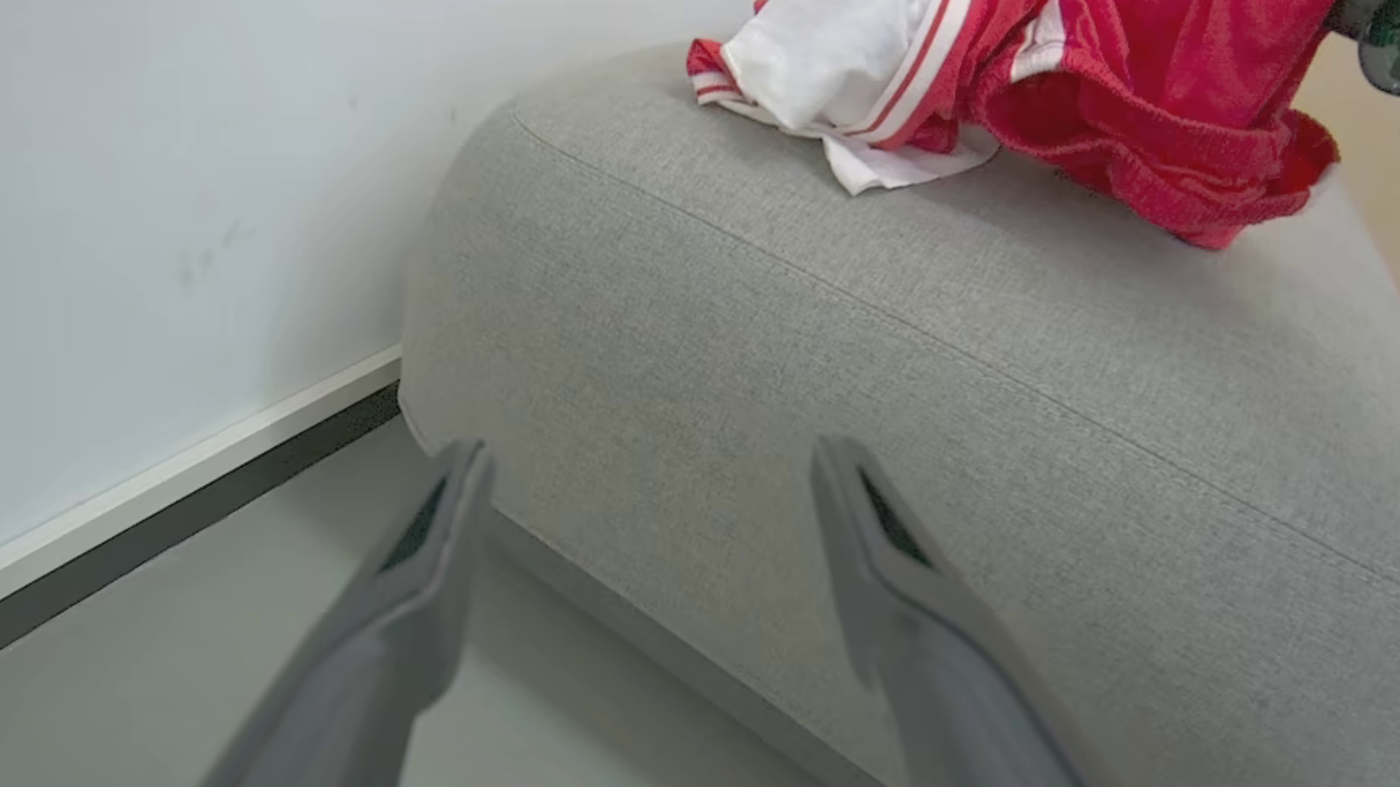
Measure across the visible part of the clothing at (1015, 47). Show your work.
True size: about 23.5 cm
Endpoints: (760, 8), (1293, 91)
Apparent size = sqrt((1293 - 760)^2 + (91 - 8)^2) = 539 px
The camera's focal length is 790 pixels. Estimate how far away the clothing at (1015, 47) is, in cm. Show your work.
Distance from the camera = focal length * true size / apparent size = 790 * 23.5 / 539 = 34.4 cm
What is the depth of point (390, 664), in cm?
7.7
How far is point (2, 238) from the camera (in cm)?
35.9
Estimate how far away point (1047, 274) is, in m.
0.35
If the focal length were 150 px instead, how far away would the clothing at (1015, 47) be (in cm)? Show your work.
Distance from the camera = focal length * true size / apparent size = 150 * 23.5 / 539 = 6.5 cm
